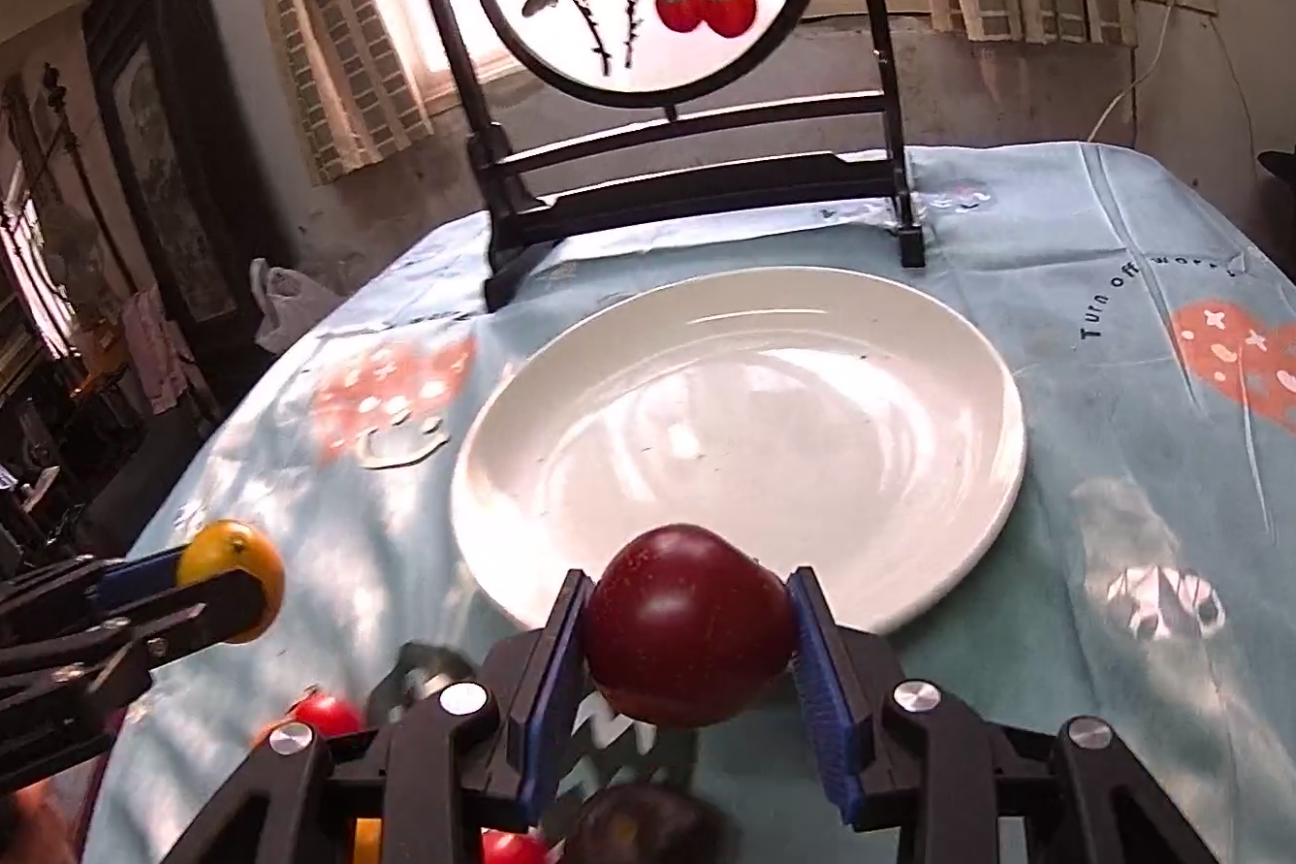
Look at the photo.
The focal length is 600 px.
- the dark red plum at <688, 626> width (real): 3.7 cm.
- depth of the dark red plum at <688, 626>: 9.6 cm.
